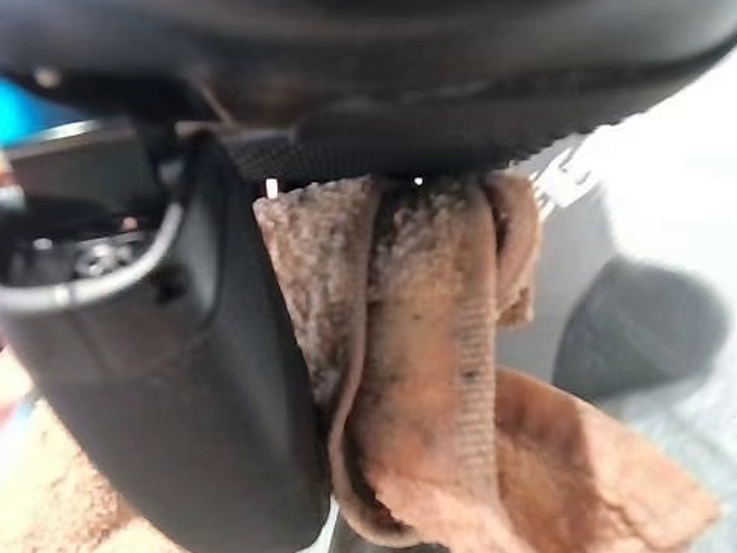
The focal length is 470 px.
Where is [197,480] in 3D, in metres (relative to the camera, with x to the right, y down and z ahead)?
(-0.025, 0.030, 0.066)

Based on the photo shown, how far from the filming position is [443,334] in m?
0.069

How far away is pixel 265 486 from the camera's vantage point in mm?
70

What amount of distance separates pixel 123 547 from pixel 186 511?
29 mm

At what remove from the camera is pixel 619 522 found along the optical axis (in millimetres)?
76

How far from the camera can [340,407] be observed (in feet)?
0.236

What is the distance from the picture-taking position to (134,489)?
0.214 feet

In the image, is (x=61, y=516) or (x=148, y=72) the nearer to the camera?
(x=148, y=72)

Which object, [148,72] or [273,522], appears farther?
[273,522]

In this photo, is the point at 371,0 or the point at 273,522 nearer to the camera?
the point at 371,0

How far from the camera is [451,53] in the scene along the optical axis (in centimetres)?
4.7

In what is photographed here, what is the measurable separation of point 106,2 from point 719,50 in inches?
2.49

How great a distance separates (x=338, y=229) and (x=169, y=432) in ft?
0.124

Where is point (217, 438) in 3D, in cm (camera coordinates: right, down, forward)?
(-2.1, 2.2, 6.2)

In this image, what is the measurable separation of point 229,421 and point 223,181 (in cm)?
3.2

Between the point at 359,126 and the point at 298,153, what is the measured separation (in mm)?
13

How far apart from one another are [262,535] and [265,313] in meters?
0.043

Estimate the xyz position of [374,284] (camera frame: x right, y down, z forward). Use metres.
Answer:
(0.001, 0.001, 0.071)

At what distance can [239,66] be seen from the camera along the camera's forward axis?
47mm

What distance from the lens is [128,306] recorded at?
4.8cm

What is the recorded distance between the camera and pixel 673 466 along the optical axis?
8.0 centimetres
